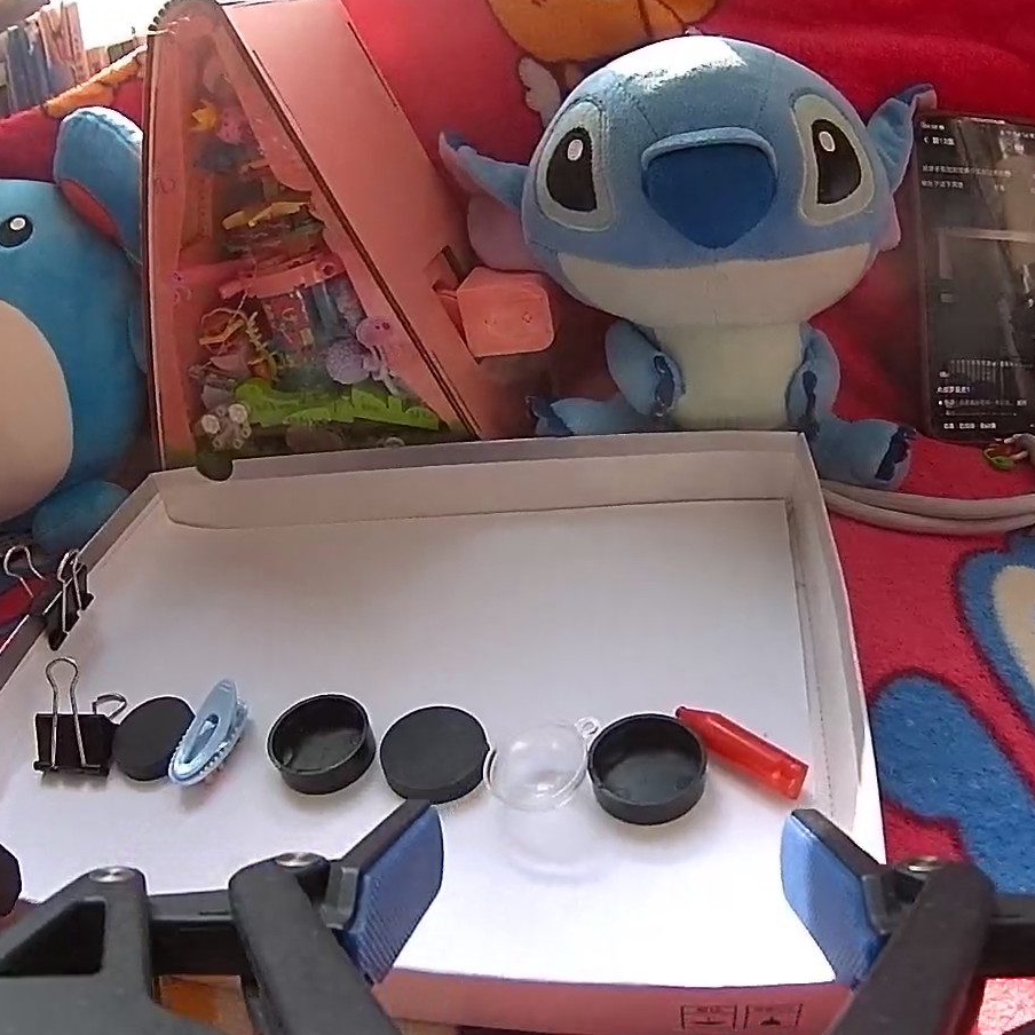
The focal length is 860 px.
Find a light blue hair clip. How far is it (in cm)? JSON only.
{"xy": [207, 736], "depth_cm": 25.6}
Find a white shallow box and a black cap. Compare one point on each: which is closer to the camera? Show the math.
White shallow box: at (516, 593), depth ≈ 31.5 cm
Black cap: at (648, 767), depth ≈ 24.1 cm
Depths: 24.1 < 31.5
Closer to the camera: black cap
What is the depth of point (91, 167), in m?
0.297
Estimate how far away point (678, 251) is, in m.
0.289
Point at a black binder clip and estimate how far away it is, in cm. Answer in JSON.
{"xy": [72, 736], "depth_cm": 25.5}
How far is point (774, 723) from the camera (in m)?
0.258
